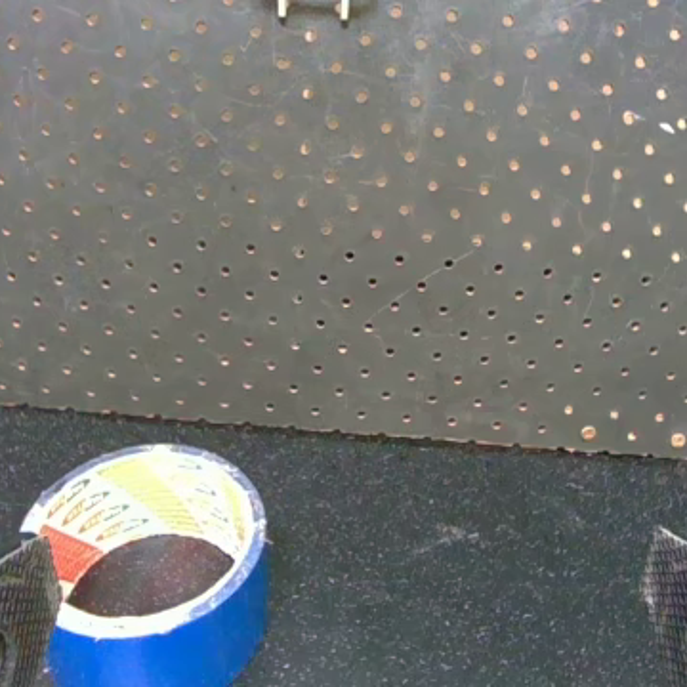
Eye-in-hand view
1. How far in front of the tool tip does the tape roll at (149, 562) sit along the tool axis, ignoring sideways offset, in centimeters? Reply in plain English.
About 12.4 cm.
2. The tape roll at (149, 562) is on the left or the right of the end effector? Reply in plain English.
Left, no doubt.
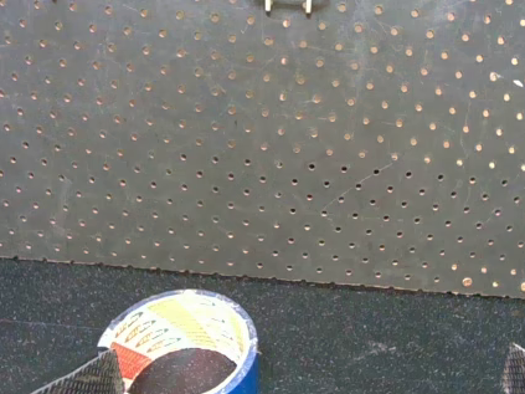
3. How far in front of the tool tip does the tape roll at (183, 366) sit along the tool axis, ignoring sideways offset, in centimeters? Reply in plain English.
About 12.4 cm.
4. The tape roll at (183, 366) is on the left or the right of the end effector? Reply in plain English.
Left, no doubt.
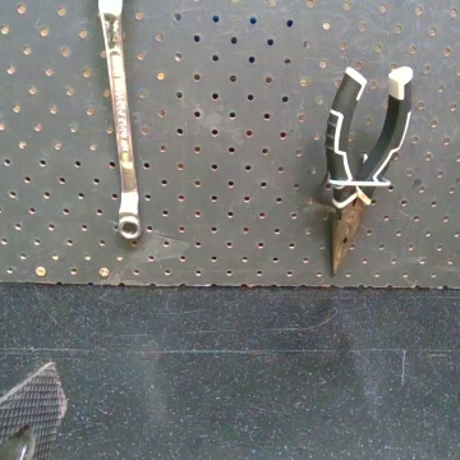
5. How far in front of the tool tip does the wrench at (122, 116) sit along the tool axis, ignoring sideways offset, in centimeters? Reply in plain English.
About 22.4 cm.
6. The wrench at (122, 116) is on the left or the right of the end effector? Reply in plain English.
Left, no doubt.
